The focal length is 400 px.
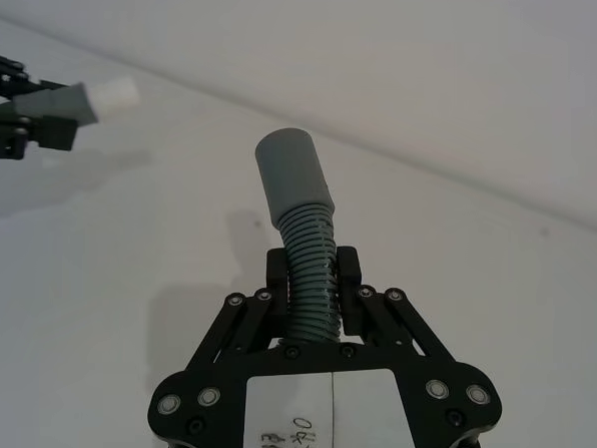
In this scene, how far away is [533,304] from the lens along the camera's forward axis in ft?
0.89

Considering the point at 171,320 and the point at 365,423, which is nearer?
the point at 365,423

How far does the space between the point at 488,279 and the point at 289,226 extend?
185 millimetres

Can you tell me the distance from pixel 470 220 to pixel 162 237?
0.766 ft

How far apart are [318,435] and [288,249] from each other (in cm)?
8.1

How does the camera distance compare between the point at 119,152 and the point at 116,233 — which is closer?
the point at 116,233

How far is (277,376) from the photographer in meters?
0.11

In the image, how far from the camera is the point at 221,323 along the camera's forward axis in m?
0.14

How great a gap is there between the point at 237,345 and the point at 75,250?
0.550ft

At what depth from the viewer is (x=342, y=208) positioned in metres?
0.30

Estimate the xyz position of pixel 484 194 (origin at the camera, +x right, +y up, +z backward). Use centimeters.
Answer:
(15.9, 2.5, -33.5)

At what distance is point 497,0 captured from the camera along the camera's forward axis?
0.922 ft

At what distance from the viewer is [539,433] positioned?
0.714 feet

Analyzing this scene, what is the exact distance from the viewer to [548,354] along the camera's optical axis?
249mm

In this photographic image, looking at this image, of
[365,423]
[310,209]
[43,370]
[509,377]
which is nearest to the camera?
[365,423]

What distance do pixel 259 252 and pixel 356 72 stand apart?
0.646 ft

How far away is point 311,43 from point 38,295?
0.29m

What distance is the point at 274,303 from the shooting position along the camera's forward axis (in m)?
0.15

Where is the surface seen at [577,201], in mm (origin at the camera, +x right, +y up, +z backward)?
(251, 20, -351)

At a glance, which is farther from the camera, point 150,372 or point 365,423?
point 150,372

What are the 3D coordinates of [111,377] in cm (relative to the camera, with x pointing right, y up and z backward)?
(-9.7, -8.0, -20.4)

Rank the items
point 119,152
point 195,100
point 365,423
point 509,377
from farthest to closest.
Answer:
point 195,100, point 119,152, point 509,377, point 365,423

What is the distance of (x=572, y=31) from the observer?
281mm
